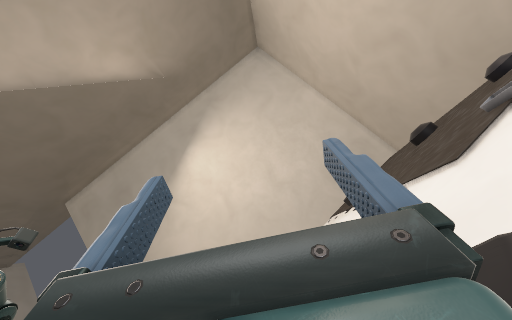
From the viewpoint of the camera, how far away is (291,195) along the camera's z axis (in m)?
2.604

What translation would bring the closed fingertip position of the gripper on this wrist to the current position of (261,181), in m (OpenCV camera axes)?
(0.076, 0.260, 2.560)

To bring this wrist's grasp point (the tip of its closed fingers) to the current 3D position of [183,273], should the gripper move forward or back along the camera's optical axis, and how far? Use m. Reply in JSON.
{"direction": "back", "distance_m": 0.093}

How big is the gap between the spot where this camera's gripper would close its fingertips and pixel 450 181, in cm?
41.9

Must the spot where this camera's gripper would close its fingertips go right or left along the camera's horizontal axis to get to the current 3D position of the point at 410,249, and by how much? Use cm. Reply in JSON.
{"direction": "right", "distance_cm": 4.5}

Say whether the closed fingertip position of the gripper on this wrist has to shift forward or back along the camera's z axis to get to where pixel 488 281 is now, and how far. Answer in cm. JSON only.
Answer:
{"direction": "back", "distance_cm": 5.8}

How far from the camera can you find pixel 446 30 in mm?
1406

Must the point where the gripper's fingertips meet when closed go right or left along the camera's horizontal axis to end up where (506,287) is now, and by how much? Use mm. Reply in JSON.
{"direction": "right", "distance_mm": 107}

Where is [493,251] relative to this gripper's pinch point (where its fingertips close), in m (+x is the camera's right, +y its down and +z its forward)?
(0.123, 0.037, -0.047)

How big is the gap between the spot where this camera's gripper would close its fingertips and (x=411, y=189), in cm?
55.8

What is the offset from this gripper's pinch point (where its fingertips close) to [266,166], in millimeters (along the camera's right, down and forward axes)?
(141, 75, 2615)

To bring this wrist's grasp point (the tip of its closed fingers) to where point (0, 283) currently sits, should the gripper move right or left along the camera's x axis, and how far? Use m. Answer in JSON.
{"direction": "left", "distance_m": 0.488}

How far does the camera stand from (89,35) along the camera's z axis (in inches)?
75.34

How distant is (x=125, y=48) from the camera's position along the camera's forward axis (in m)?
2.179

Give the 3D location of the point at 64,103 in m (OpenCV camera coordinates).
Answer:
(-1.883, -0.555, 2.148)

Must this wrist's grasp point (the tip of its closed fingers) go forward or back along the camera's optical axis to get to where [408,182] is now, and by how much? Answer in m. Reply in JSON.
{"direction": "forward", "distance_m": 0.475}

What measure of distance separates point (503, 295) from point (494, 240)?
0.038 metres

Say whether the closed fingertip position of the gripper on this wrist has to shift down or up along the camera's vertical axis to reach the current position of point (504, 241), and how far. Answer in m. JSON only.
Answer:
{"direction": "down", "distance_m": 0.032}

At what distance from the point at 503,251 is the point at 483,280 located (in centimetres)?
1.8
